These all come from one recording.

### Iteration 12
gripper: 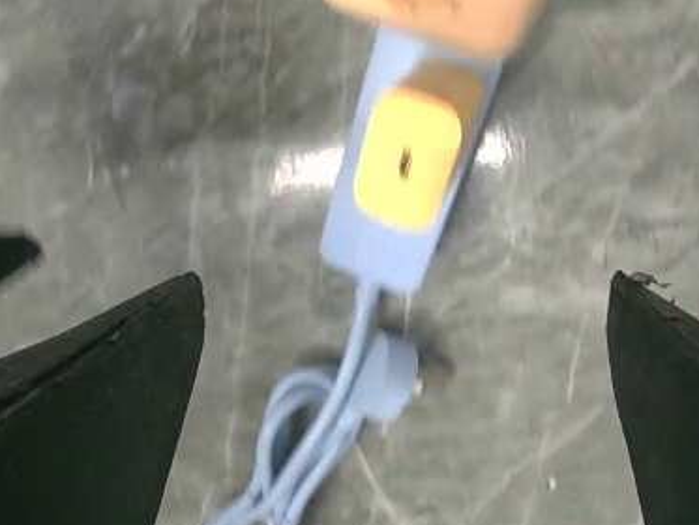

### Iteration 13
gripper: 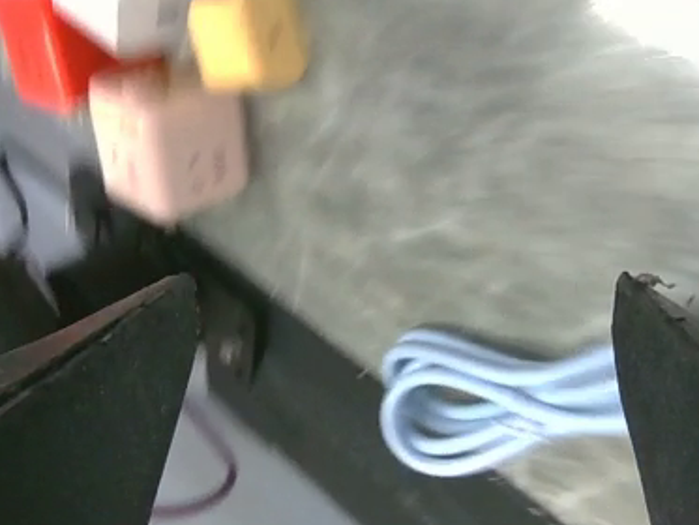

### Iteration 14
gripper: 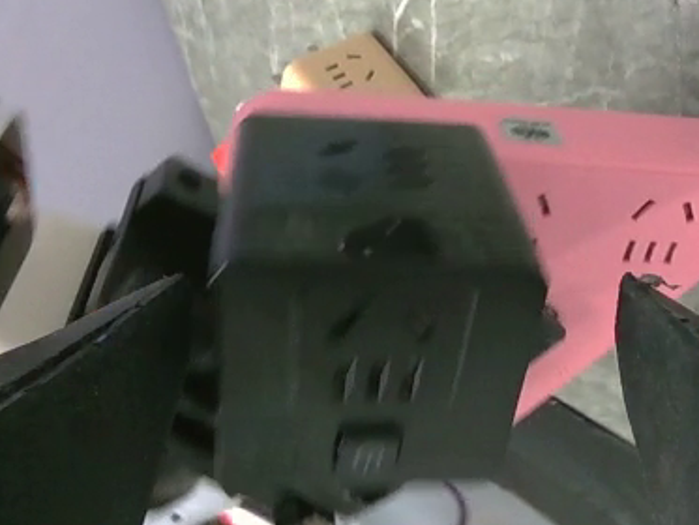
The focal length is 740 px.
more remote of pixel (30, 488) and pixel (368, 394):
pixel (368, 394)
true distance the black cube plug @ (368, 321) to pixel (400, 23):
26.6 cm
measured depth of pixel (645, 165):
18.4 cm
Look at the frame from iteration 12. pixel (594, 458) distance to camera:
33.4 cm
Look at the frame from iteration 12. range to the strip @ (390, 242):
28.4 cm
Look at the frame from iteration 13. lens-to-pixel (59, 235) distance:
62.6 cm
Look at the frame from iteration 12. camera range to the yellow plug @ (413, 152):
21.7 cm
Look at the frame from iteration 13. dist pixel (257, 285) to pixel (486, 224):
18.5 cm
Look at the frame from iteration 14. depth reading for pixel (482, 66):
32.6 cm
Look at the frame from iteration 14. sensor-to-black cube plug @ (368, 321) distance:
13.0 cm
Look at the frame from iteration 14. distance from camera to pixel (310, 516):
22.1 cm
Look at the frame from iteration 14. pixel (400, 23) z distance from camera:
36.2 cm
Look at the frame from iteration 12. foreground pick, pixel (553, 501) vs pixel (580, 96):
pixel (580, 96)
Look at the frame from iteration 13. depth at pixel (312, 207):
37.3 cm
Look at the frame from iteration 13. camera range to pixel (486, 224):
29.5 cm
